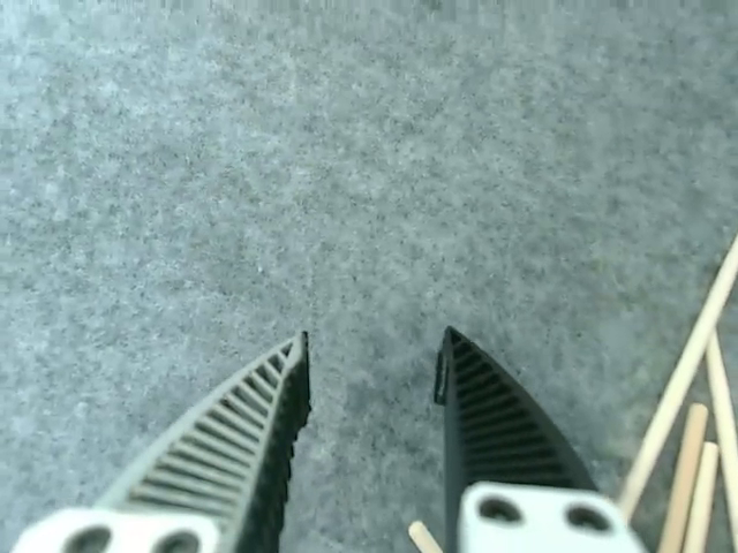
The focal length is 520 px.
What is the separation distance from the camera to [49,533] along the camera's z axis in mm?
69

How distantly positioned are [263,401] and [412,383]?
3.47 inches

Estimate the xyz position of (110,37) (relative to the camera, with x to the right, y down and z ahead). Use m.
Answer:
(-0.094, -0.090, 0.199)

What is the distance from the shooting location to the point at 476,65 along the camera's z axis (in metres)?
0.210

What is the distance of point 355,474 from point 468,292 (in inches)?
2.95

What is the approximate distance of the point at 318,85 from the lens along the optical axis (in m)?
0.204

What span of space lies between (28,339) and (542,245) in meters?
0.184

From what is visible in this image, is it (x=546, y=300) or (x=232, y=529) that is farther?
(x=546, y=300)

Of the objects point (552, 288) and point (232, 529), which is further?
point (552, 288)

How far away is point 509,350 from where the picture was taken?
7.40 inches

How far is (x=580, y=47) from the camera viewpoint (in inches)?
8.51

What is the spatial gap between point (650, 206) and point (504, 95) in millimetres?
72

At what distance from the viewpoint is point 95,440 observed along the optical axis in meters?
0.171

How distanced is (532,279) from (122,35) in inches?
7.09

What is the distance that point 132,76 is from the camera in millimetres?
197

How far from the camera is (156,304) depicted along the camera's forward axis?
18.0 cm

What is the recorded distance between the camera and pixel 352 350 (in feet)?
0.600

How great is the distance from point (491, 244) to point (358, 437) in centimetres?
8.5

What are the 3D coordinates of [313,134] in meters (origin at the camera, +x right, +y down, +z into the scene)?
(-0.017, -0.054, 0.199)

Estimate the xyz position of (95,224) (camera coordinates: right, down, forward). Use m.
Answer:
(-0.092, -0.018, 0.184)

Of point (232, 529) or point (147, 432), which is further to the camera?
point (147, 432)
